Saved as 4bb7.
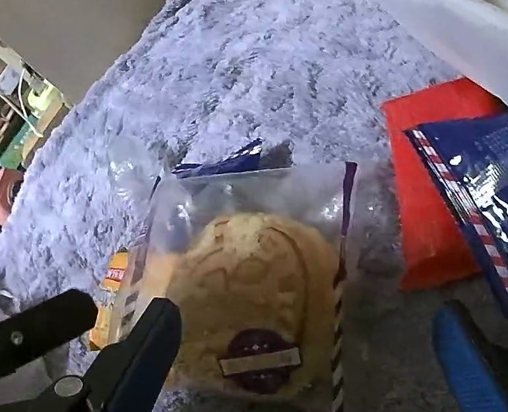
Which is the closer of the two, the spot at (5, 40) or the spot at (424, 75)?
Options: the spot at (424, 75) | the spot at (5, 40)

the spot at (424, 75)

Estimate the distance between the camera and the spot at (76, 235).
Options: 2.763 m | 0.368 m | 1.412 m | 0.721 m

0.368 m

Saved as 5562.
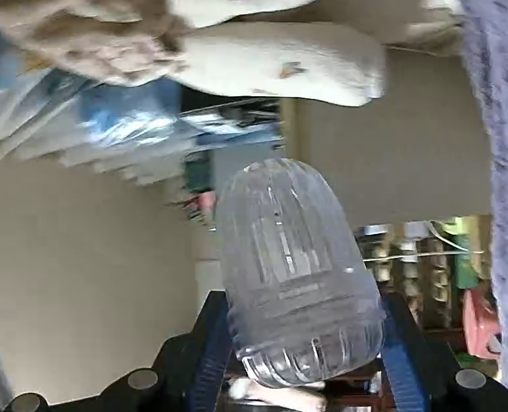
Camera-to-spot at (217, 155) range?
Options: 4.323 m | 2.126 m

2.126 m

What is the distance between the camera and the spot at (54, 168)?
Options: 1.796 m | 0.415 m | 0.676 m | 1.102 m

1.796 m

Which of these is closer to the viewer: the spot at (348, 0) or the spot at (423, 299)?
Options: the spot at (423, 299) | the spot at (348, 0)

the spot at (348, 0)

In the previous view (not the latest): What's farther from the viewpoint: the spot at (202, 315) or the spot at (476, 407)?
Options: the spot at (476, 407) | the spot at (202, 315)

the spot at (202, 315)

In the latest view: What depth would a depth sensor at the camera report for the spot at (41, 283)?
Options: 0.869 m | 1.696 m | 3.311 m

1.696 m

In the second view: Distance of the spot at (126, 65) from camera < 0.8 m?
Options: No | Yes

Yes

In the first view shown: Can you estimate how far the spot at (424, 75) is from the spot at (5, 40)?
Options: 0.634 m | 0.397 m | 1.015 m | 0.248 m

0.634 m

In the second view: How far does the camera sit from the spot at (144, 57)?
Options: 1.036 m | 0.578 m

0.578 m

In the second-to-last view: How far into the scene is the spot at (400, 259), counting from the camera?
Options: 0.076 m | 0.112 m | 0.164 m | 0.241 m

0.164 m

